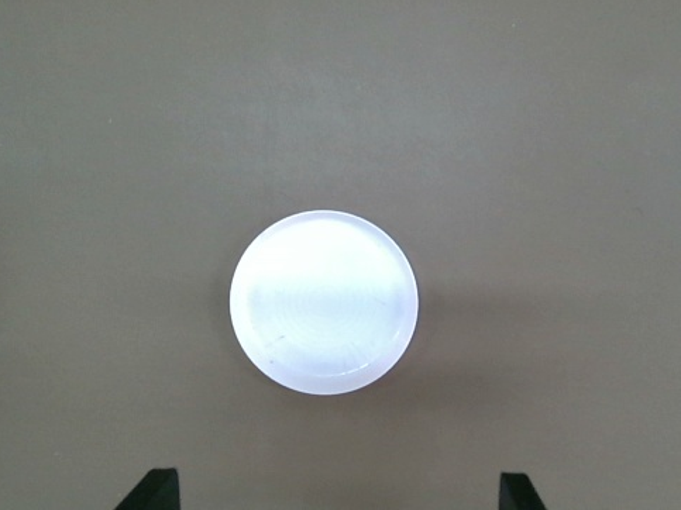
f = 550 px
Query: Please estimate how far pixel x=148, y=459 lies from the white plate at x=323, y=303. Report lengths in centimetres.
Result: roughly 25.1 centimetres
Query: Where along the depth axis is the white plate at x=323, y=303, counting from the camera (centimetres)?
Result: Maybe 55.7 centimetres.
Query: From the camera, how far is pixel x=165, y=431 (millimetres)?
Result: Close to 575 millimetres.
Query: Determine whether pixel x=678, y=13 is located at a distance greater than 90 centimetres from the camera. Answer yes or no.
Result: no
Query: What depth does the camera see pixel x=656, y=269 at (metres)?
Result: About 0.541 metres from the camera.
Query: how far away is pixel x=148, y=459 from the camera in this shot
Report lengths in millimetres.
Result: 578 millimetres, roughly.
